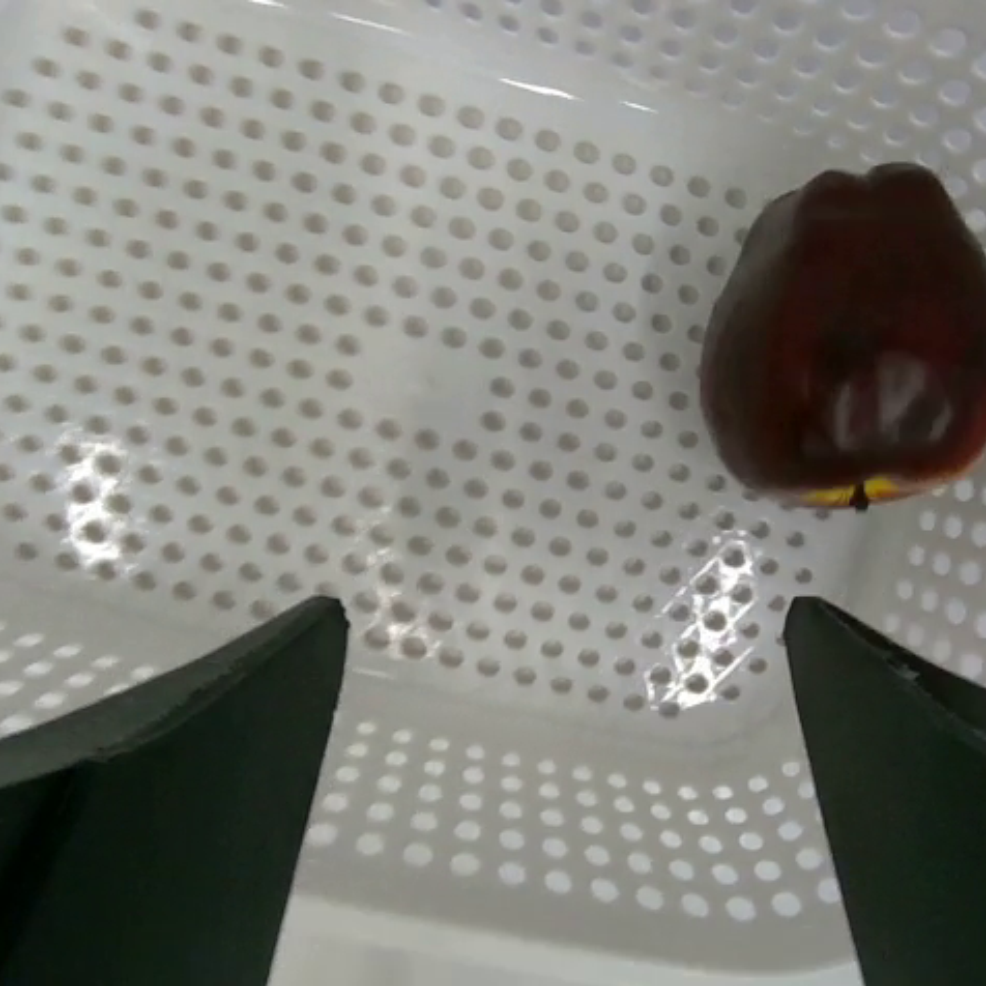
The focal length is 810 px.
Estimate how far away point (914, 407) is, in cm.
16.5
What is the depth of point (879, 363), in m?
0.17
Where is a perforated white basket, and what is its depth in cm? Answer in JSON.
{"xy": [233, 311], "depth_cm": 23.8}
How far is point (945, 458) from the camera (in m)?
0.17
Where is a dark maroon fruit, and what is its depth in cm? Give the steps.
Pixel: (858, 332)
Edges: (804, 187), (897, 498)
Apparent size = sqrt((897 - 804)^2 + (498 - 187)^2) = 325 px
Actual size: about 7.2 cm
Depth = focal length * actual size / apparent size = 810 * 7.2 / 325 = 17.9 cm
